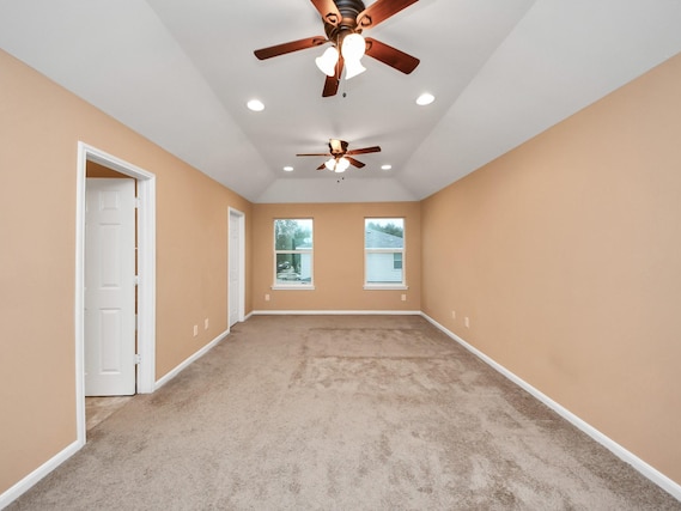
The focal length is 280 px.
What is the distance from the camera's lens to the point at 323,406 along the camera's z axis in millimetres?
2433

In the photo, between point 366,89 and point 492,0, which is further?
point 366,89

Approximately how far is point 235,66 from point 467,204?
3319 millimetres

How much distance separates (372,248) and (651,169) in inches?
182

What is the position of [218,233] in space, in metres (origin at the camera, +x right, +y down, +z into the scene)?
(-1.87, -0.33, 4.11)

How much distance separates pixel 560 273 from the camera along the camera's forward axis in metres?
2.41

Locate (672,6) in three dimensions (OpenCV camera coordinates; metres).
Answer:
(1.61, -1.22, 1.46)

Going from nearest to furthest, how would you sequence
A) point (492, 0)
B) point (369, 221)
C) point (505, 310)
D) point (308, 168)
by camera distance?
point (492, 0) < point (505, 310) < point (308, 168) < point (369, 221)

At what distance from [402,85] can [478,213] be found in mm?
2001

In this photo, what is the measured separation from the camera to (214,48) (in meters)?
1.97

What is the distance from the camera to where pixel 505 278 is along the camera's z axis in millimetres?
3169

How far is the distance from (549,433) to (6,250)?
363cm

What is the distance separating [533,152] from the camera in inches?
107

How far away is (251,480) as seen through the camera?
160cm

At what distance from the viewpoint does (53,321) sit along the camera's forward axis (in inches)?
63.7

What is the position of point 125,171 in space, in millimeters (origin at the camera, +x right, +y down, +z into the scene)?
(-1867, -723, 2283)

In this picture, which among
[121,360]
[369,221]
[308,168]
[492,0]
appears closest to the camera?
[492,0]

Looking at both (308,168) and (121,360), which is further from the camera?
(308,168)

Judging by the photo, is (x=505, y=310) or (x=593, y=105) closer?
(x=593, y=105)

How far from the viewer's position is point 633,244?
6.08 feet

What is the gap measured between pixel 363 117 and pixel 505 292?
8.15 ft

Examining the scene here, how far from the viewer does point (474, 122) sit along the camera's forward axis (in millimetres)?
2953

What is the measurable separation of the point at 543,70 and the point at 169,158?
3.36 metres
